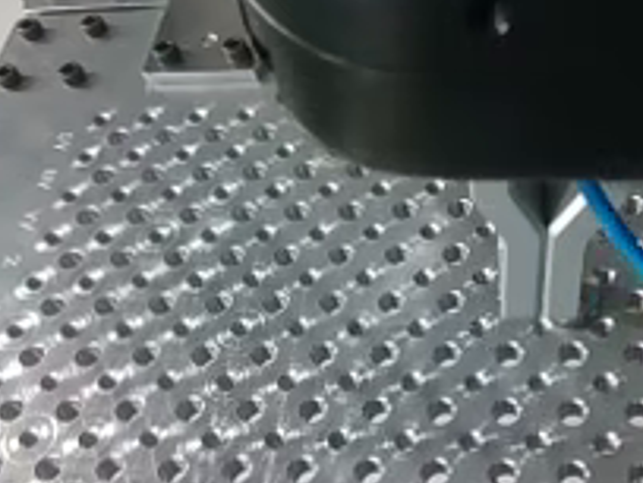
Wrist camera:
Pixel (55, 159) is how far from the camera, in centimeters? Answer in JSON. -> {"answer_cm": 40.0}
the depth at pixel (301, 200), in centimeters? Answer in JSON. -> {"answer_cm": 35.6}
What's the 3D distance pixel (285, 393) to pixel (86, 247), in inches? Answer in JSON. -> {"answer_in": 4.1}
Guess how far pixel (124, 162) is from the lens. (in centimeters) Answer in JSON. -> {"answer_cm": 39.0}
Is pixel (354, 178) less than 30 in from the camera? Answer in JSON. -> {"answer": true}
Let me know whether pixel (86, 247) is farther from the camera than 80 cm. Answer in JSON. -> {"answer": false}
